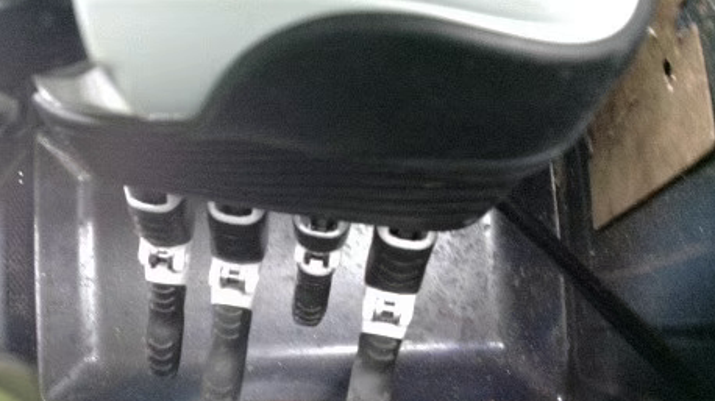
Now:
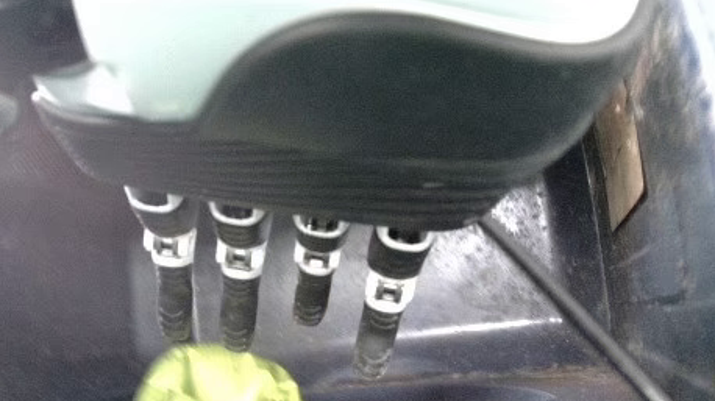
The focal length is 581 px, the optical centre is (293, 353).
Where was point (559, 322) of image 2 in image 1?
[500, 347]
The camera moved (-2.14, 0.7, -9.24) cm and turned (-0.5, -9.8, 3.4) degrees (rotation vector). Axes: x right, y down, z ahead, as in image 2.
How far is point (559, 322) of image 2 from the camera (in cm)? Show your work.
Match in image 1: (500, 347)
Lens distortion: too large to triangulate
Depth by eye: about 36.1 cm
